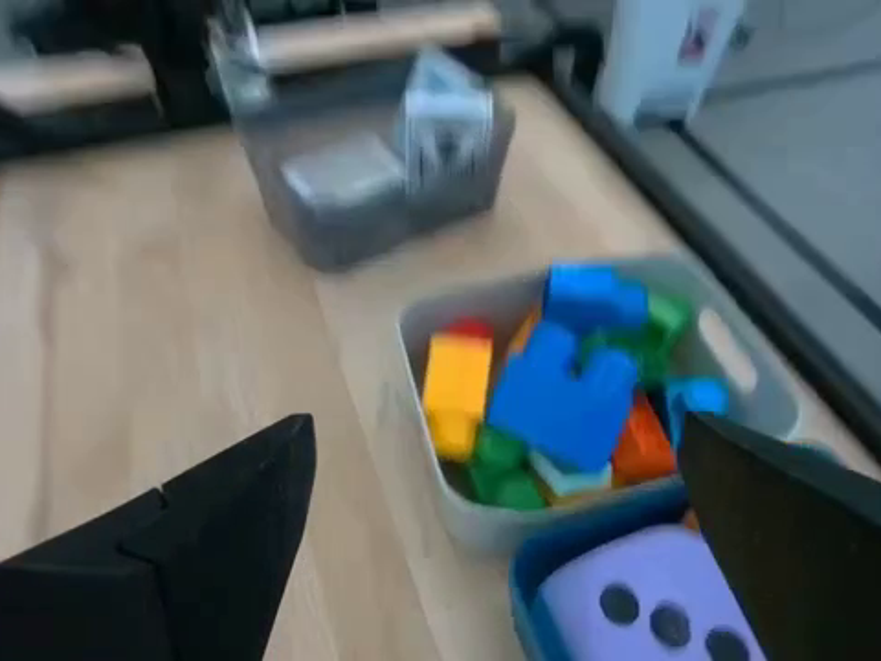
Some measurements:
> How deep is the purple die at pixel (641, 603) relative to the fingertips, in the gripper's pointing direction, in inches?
4
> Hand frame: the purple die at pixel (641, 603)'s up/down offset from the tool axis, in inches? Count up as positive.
-5
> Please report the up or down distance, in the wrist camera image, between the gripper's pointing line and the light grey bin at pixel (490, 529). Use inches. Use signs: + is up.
-5
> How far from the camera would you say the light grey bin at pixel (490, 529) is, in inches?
12
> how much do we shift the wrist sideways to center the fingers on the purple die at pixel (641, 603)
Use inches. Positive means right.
+3
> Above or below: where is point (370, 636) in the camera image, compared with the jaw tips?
below
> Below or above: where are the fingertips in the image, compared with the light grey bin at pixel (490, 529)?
above
